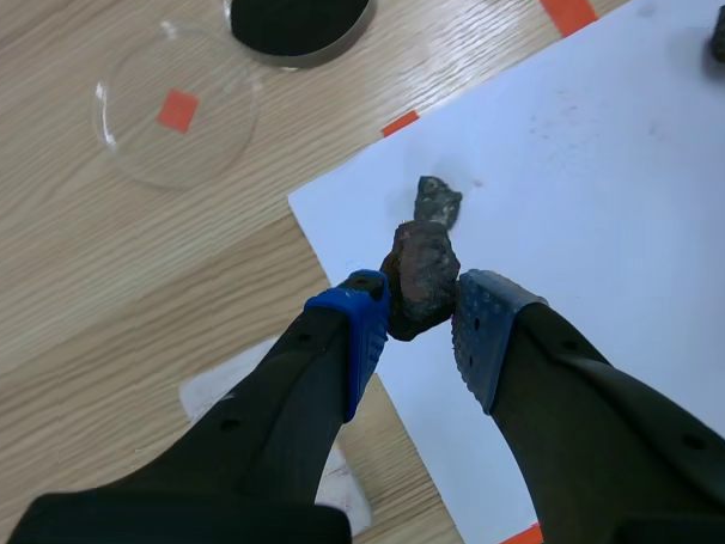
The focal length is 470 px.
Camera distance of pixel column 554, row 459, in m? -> 0.098
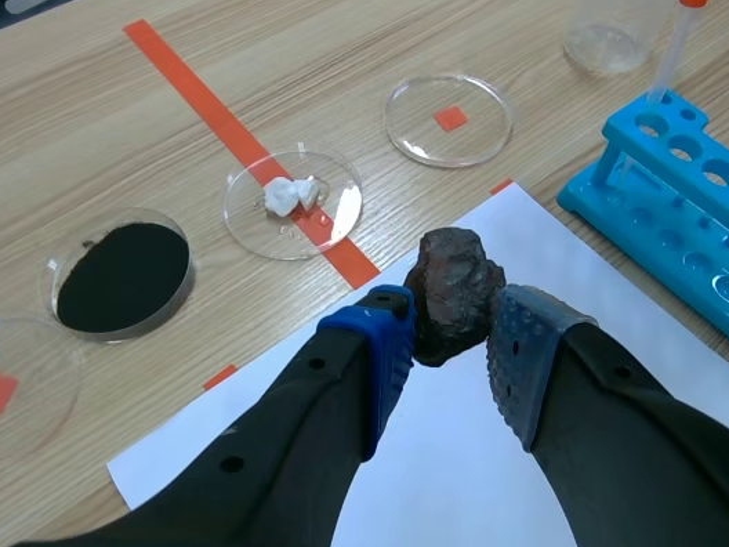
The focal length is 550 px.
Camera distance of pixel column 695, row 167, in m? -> 0.270
